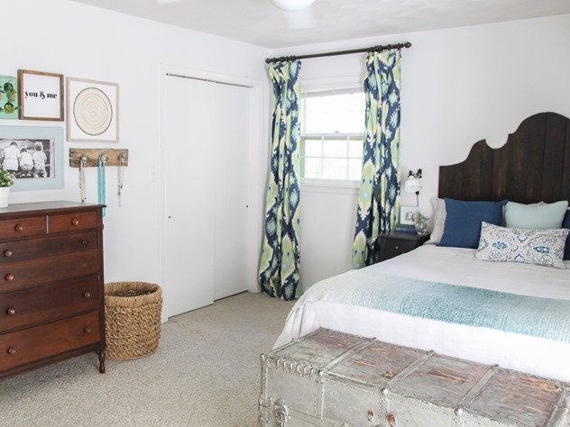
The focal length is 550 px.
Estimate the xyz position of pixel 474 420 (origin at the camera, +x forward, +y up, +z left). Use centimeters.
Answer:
(193, -71, -65)

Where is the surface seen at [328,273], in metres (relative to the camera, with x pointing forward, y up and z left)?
(5.33, -0.58, -0.42)

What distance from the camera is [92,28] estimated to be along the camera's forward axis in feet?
12.7

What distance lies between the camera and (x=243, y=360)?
3.77 meters

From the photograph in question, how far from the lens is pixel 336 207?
5.22 meters

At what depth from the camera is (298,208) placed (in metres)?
5.27

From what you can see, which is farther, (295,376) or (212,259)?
(212,259)

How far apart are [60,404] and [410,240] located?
272cm

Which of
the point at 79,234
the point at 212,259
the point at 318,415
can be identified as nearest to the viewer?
the point at 318,415

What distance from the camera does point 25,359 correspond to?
10.2ft

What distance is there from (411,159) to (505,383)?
2.83 metres

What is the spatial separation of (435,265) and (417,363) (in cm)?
130

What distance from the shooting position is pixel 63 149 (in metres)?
3.75

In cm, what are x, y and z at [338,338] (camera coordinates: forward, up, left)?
(265, -60, -26)

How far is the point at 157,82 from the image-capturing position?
14.3ft

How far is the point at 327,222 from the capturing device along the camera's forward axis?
529 cm

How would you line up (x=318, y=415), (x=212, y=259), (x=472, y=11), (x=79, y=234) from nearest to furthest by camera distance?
(x=318, y=415)
(x=79, y=234)
(x=472, y=11)
(x=212, y=259)

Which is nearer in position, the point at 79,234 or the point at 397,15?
the point at 79,234

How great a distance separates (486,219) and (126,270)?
2717mm

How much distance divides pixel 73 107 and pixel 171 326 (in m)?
1.86

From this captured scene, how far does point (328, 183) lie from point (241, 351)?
197 cm

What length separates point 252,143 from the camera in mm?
5434

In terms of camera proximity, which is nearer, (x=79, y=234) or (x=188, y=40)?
(x=79, y=234)
